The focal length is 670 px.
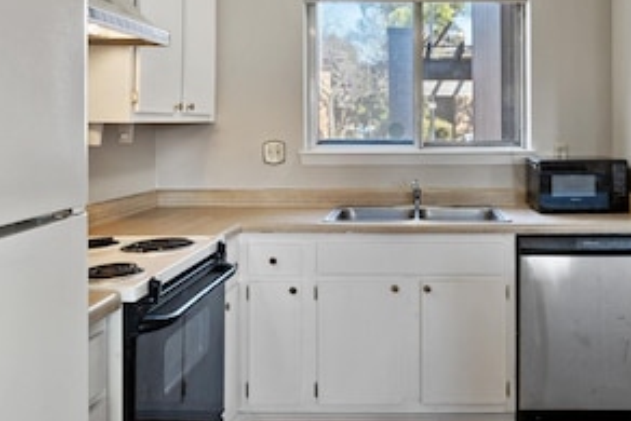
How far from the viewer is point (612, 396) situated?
2821mm

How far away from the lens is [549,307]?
2809 millimetres

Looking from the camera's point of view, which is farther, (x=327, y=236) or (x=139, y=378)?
(x=327, y=236)

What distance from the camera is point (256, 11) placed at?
3.50 m

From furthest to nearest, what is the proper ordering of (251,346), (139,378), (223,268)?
(251,346) > (223,268) > (139,378)

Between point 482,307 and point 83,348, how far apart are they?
198cm

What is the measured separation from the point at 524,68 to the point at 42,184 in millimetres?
2862

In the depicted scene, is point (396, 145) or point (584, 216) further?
point (396, 145)

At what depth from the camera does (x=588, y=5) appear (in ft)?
10.6

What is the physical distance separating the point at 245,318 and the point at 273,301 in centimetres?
14

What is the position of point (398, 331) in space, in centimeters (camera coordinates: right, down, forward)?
(37, 51, 295)

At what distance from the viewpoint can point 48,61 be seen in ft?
3.45

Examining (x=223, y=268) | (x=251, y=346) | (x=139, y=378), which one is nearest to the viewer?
(x=139, y=378)

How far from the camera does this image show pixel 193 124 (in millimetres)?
3610

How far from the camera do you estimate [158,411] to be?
208 cm

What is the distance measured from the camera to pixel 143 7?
104 inches

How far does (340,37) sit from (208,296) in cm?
174

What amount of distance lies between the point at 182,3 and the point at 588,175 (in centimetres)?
202

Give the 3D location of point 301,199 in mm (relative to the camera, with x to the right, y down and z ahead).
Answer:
(-60, -67, 3591)

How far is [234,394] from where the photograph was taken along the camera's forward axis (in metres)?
3.03

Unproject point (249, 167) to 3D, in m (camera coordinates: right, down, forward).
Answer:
(-0.33, -0.24, 3.63)

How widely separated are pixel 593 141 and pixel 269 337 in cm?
189
